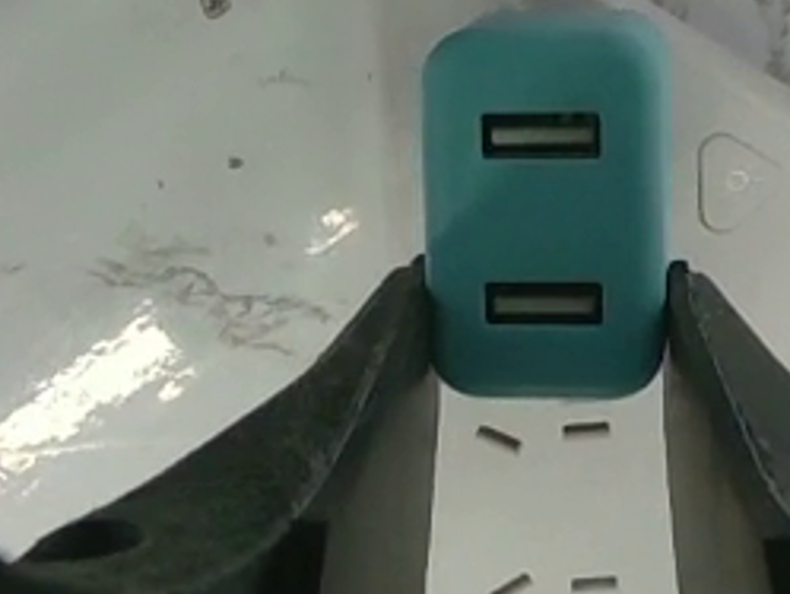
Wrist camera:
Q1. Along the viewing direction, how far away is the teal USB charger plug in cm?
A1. 12.6

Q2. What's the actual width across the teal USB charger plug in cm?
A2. 2.5

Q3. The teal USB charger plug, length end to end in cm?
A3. 4.1

